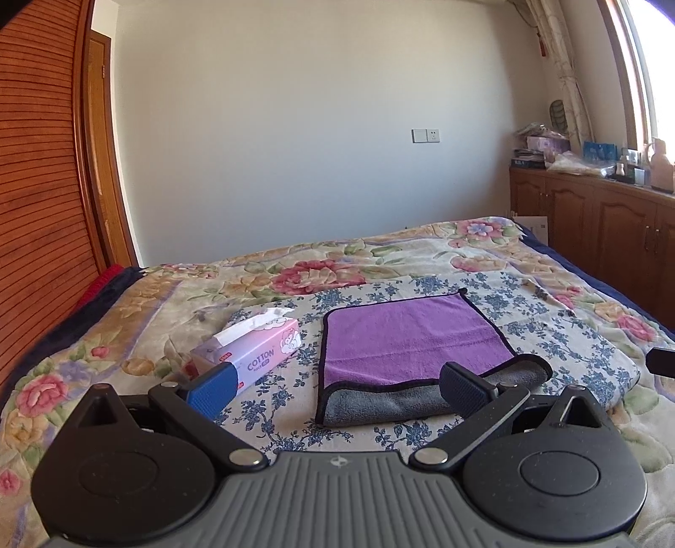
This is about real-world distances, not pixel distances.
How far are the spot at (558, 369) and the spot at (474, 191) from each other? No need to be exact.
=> approx. 1.7 meters
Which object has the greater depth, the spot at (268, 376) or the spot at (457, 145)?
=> the spot at (457, 145)
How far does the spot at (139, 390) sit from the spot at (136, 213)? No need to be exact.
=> approx. 1.7 meters
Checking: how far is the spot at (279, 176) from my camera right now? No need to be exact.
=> approx. 1.7 meters
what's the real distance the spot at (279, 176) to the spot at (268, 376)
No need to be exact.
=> approx. 1.5 meters
